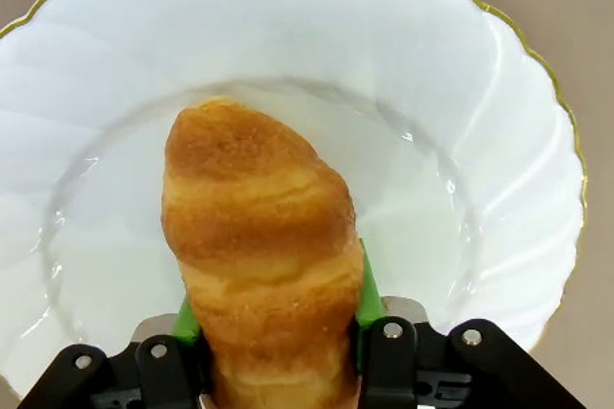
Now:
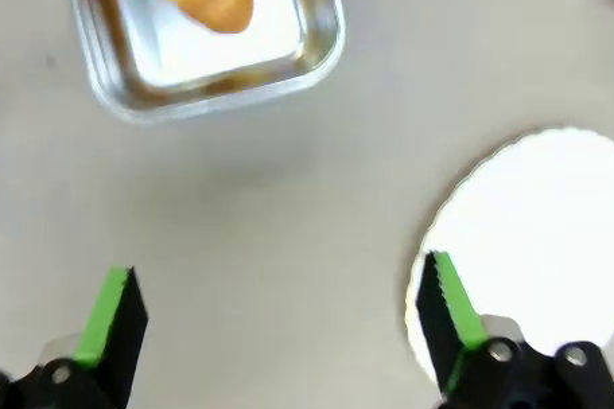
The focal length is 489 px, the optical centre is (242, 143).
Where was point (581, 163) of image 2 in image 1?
[405, 61]
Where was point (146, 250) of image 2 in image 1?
out of view
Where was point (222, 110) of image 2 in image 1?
out of view
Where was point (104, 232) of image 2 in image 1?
out of view
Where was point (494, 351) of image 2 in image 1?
on the gripper
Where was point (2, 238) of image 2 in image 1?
out of view
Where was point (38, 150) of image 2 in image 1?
out of view
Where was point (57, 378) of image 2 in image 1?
on the gripper
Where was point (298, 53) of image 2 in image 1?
out of view
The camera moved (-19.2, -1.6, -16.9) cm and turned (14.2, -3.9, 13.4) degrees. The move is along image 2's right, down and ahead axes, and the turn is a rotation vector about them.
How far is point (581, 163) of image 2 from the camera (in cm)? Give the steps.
Same point in image 1: (405, 61)
Lens distortion: too large to triangulate
Depth by eye ≈ 28.8 cm
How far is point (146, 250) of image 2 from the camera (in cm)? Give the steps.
Same point in image 1: out of view, so can't triangulate
Depth by eye ≈ 30.9 cm
